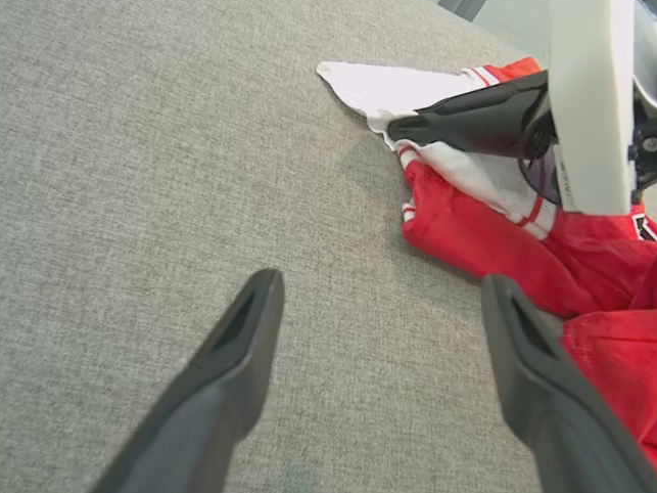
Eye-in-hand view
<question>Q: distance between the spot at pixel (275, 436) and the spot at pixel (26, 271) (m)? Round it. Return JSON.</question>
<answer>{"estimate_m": 0.09}</answer>
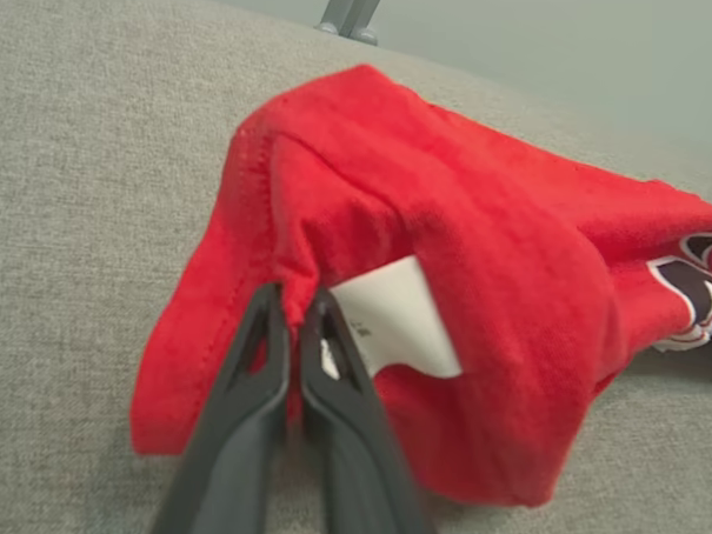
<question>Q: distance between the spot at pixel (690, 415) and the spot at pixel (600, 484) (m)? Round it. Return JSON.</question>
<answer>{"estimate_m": 0.07}</answer>
